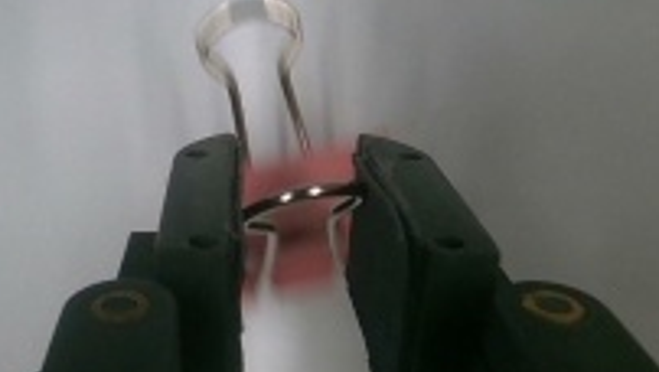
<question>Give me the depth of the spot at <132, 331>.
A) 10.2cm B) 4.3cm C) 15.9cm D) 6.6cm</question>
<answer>D) 6.6cm</answer>
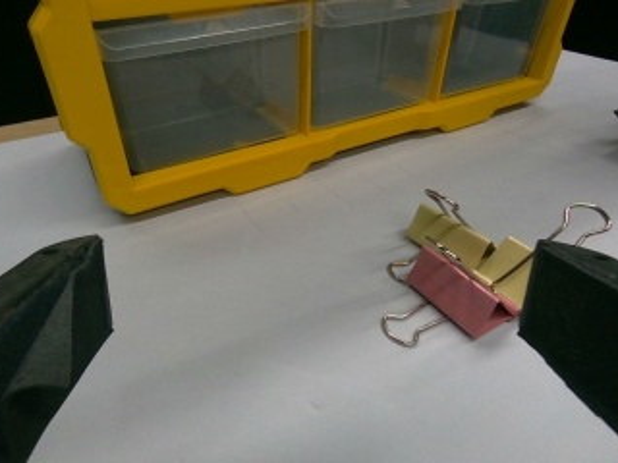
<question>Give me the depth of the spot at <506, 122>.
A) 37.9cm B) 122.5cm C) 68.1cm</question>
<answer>A) 37.9cm</answer>
